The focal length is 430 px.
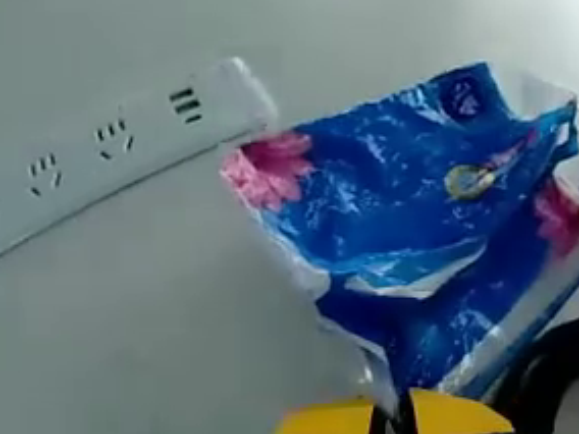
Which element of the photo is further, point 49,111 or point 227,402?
point 49,111

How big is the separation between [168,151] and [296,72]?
85 millimetres

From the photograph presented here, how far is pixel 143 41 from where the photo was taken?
0.811ft

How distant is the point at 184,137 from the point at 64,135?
7.2cm

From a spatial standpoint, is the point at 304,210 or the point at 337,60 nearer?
the point at 304,210

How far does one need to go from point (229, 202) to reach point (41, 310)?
0.100 metres

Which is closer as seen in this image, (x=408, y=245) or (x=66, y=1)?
(x=408, y=245)

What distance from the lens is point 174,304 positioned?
6.55 inches

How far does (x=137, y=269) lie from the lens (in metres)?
0.174

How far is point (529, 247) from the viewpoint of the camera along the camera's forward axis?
137 millimetres

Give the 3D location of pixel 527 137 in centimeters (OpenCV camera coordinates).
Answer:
(8.6, -3.0, 13.8)

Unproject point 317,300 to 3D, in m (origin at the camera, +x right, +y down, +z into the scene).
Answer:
(0.007, 0.023, 0.116)

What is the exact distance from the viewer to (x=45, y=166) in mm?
199

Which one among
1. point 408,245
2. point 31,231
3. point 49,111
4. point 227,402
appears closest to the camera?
point 408,245

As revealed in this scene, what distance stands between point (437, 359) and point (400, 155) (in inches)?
2.74

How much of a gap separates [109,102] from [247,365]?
15.9 cm

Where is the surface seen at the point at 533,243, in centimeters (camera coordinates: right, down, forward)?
(8.8, 1.0, 13.8)

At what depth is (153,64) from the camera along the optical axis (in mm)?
236

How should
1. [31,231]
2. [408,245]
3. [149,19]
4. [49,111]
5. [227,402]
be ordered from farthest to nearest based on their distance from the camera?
[149,19]
[49,111]
[31,231]
[227,402]
[408,245]

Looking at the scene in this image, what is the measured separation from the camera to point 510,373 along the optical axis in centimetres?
14.4

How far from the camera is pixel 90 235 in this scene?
18.1 centimetres

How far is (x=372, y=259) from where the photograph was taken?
4.72 inches

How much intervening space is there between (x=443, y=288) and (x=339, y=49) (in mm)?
174
